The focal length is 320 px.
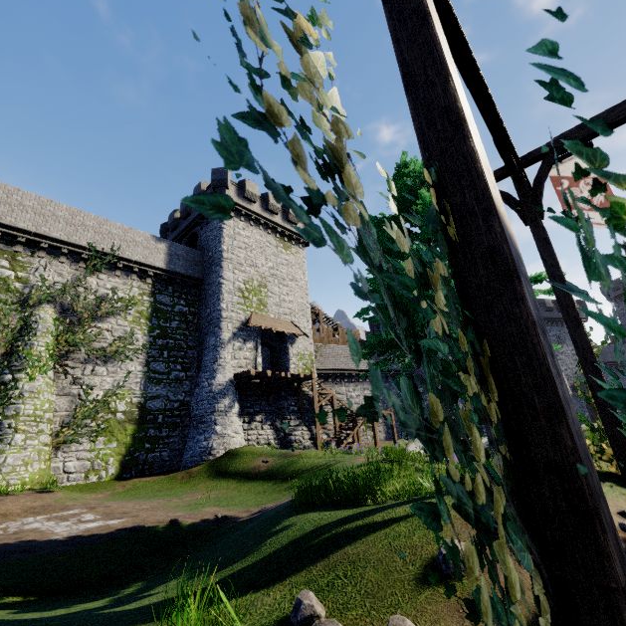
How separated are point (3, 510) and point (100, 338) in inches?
416

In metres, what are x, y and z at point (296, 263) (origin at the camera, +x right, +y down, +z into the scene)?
(-1.67, -4.88, 31.23)

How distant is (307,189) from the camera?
2.31 feet

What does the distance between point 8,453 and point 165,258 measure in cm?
1437

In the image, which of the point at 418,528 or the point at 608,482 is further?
the point at 608,482

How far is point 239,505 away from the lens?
11.6 m

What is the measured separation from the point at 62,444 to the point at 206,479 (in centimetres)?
780

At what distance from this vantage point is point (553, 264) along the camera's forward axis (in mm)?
6343

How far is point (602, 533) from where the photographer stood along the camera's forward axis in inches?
39.4

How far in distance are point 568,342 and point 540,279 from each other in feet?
159

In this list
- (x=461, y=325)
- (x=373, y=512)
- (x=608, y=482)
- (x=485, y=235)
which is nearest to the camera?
(x=461, y=325)

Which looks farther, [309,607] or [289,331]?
[289,331]

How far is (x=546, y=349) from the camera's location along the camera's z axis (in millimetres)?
1252

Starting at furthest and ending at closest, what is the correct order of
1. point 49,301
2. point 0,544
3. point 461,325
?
point 49,301, point 0,544, point 461,325

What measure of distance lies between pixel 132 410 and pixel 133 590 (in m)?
17.0

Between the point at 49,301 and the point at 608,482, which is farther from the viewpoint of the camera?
the point at 49,301

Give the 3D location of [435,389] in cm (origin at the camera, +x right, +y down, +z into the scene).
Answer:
(39, 24, 101)

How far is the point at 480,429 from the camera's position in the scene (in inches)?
45.3

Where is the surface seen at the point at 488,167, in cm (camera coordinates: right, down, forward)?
(93, -77, 168)

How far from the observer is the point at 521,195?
681cm

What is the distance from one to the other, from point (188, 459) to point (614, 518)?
806 inches

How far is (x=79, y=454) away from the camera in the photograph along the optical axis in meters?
17.6

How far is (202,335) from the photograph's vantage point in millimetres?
24234
